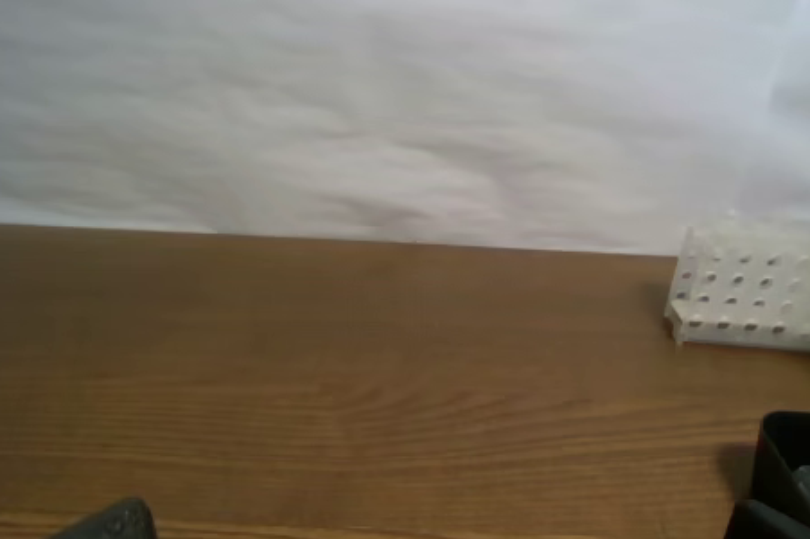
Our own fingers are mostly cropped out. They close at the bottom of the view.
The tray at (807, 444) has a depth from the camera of 33.4 centimetres.
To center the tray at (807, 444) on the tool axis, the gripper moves 20.9 centimetres to the right and 13.8 centimetres down.
